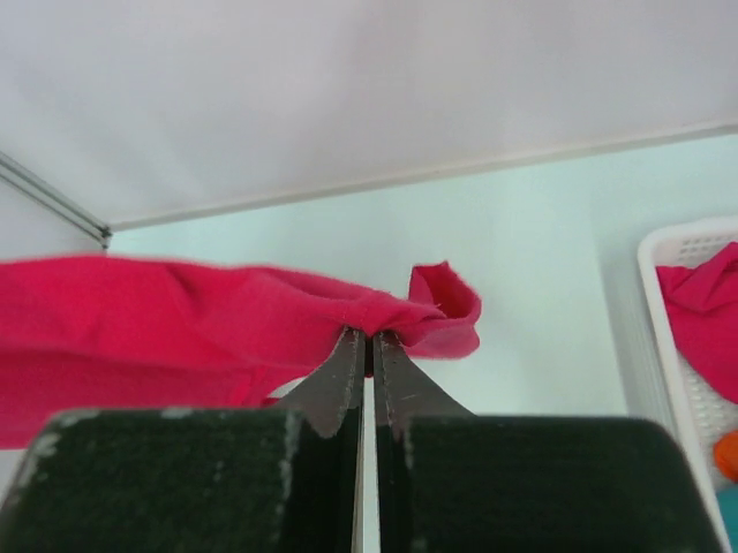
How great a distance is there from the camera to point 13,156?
2.478 ft

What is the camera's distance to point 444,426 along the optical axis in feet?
0.112

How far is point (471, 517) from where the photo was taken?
3.0 cm

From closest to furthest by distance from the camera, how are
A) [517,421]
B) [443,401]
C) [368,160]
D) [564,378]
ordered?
[517,421]
[443,401]
[564,378]
[368,160]

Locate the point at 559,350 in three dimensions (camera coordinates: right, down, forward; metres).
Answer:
(0.230, 0.088, 0.557)

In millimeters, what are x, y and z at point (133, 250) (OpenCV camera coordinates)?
(-473, -57, 879)

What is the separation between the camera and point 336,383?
3.64 inches

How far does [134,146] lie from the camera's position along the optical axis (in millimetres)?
720

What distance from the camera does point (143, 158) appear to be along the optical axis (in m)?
0.744

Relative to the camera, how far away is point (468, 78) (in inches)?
23.02

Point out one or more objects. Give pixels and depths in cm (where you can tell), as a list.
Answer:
- teal t-shirt (729, 501)
- orange t-shirt (727, 455)
- white slatted basket (652, 300): 45.2 cm
- red t-shirt (703, 300): 45.1 cm

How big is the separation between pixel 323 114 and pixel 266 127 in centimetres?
9.1

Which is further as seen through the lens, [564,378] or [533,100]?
[533,100]

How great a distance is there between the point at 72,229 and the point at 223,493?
1.080 metres

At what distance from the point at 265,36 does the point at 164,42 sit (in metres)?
0.130

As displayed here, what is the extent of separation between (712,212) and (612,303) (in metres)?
0.181

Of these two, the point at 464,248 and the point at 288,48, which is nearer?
the point at 288,48

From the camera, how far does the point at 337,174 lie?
0.760 m
